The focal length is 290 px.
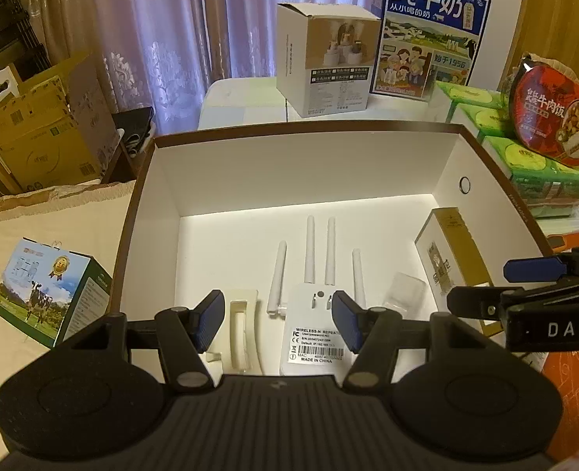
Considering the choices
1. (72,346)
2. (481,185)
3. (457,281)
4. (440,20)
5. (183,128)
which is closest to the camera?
(72,346)

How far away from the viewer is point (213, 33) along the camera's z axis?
3.419 feet

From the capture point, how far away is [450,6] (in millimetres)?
353

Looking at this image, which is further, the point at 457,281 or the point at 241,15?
the point at 241,15

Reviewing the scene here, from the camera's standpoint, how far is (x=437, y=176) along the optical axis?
34.2 cm

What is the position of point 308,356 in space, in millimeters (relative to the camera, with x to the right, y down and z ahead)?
(15, 95, 216)

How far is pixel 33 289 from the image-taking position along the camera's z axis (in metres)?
0.413

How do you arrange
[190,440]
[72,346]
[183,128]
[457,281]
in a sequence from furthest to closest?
[183,128] > [457,281] > [72,346] > [190,440]

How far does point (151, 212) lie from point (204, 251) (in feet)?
0.288

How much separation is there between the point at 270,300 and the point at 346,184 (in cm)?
15.8

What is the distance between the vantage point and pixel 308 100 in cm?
44.4

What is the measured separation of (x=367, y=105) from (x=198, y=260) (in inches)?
16.78

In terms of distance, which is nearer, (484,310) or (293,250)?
(484,310)

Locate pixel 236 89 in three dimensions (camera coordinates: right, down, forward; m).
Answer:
(-0.106, -0.294, 0.528)

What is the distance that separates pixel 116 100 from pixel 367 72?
1.458 m

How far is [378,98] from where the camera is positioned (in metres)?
0.527

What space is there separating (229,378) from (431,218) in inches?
10.86

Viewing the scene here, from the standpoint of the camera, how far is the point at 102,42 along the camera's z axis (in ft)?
3.256

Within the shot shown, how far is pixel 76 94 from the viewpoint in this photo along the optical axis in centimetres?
64.3

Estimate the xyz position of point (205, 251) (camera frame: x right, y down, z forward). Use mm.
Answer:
(-91, 18, 309)

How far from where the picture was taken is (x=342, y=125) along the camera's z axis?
0.876ft

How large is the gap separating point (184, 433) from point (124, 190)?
2.800ft

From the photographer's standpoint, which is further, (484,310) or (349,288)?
(349,288)
